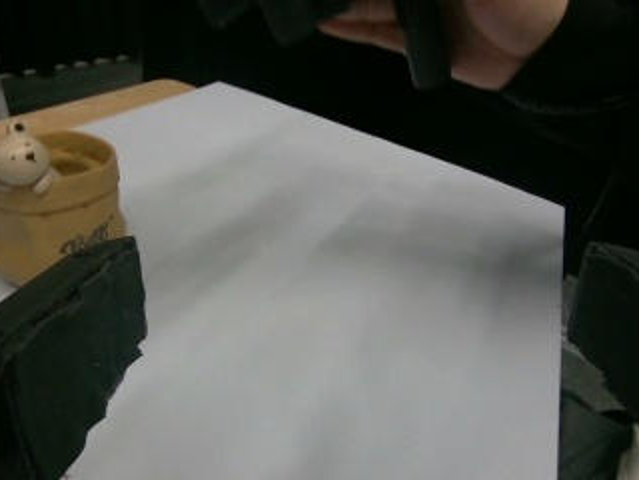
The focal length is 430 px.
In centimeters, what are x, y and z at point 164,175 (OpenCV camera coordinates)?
(-14.7, -6.2, 40.9)

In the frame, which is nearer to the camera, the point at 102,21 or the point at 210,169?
the point at 210,169

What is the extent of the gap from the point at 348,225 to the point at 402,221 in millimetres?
58

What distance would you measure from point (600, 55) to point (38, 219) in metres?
0.33

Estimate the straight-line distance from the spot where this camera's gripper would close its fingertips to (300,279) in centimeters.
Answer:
21.6

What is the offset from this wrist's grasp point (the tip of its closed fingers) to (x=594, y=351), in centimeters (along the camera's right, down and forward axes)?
(4.3, 1.5, -3.0)

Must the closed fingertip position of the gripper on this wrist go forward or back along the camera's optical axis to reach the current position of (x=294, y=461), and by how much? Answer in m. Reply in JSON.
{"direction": "forward", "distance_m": 0.103}

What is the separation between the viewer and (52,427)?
0.06 metres

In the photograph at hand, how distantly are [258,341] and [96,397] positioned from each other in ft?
0.67

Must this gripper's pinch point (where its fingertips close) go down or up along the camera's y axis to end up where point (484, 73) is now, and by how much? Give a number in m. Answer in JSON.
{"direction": "up", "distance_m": 0.106}

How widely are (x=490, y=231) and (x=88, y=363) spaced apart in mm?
426

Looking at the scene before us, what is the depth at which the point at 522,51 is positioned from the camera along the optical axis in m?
0.24

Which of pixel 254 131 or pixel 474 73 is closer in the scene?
pixel 474 73

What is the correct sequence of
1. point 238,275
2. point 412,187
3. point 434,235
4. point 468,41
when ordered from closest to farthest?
point 468,41, point 238,275, point 434,235, point 412,187

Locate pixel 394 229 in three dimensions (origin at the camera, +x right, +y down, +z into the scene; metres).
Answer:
(0.070, -0.010, 0.406)

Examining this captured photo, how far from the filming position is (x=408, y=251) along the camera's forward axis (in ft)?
1.25

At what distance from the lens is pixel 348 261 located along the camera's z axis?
0.35 m

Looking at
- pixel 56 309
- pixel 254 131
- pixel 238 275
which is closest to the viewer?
pixel 56 309

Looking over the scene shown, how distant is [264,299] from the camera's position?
30.1cm

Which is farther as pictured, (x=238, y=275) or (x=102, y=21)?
(x=102, y=21)

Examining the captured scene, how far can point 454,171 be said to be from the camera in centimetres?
53.9

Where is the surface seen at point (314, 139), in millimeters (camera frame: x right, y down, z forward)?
(-6, -126, 539)

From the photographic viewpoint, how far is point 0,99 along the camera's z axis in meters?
1.40

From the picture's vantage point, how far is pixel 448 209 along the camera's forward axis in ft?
1.50

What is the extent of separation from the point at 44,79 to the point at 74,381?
7.750 ft

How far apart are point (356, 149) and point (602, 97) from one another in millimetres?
312

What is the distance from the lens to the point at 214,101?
581mm
